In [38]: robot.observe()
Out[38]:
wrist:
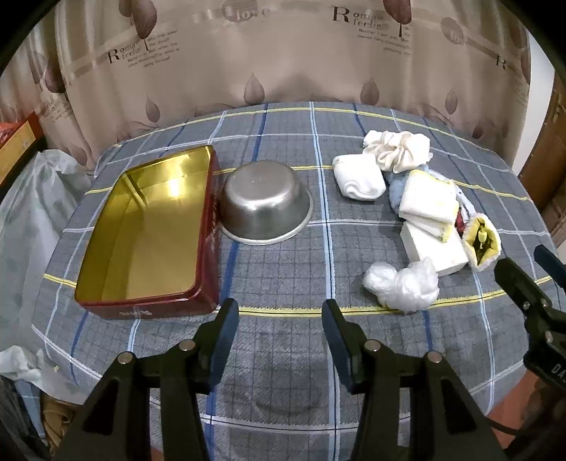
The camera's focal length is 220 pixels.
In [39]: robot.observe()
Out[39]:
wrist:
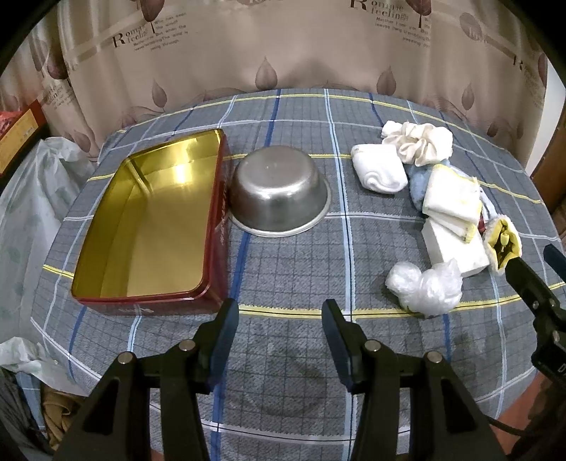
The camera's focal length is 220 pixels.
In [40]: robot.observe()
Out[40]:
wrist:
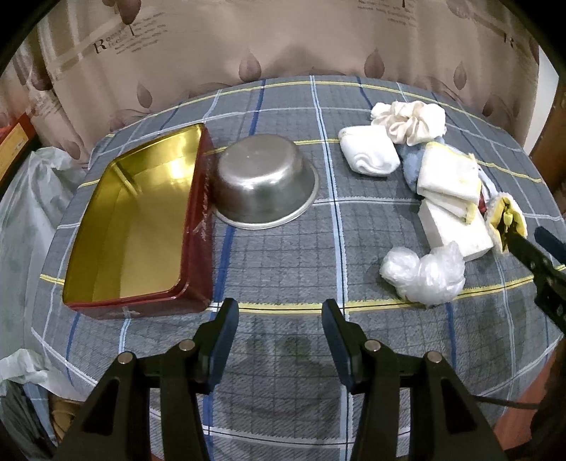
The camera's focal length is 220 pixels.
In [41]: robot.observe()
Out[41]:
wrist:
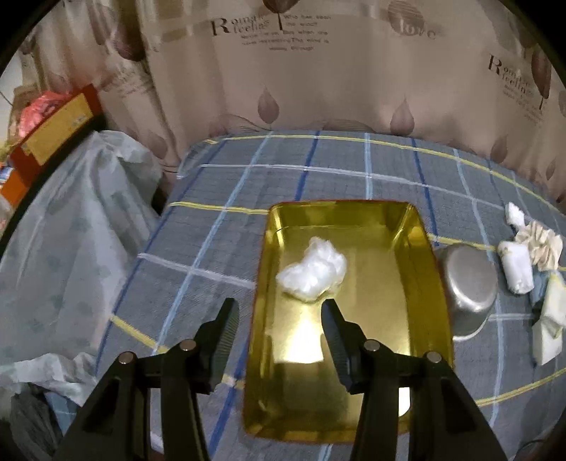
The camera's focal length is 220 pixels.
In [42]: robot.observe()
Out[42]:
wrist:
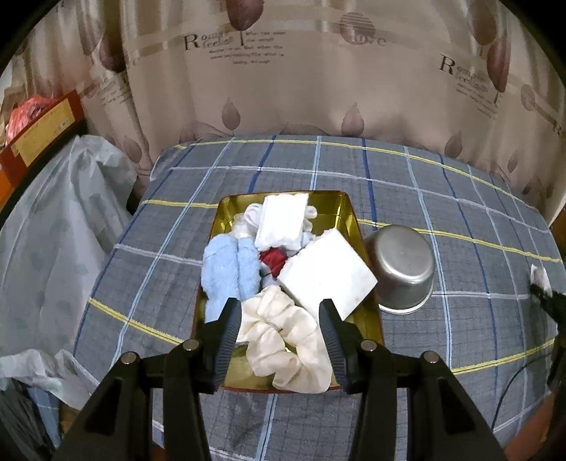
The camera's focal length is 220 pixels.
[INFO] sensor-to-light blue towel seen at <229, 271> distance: 0.192 m
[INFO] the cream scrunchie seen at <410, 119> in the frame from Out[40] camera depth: 0.198 m
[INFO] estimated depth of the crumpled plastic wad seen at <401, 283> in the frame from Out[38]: 0.170 m
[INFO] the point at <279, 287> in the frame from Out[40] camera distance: 0.181 m
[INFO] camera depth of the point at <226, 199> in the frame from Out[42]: 0.290 m
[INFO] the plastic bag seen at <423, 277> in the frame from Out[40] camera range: 0.135 m
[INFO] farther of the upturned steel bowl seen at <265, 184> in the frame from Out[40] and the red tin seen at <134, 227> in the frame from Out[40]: The red tin
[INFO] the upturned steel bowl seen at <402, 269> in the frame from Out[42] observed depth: 0.218 m
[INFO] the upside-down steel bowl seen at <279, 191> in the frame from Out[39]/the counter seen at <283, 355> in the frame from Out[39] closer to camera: The counter
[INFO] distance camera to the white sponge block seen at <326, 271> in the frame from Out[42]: 0.184 m
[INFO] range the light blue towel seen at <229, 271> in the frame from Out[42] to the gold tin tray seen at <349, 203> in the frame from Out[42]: 0.175 m
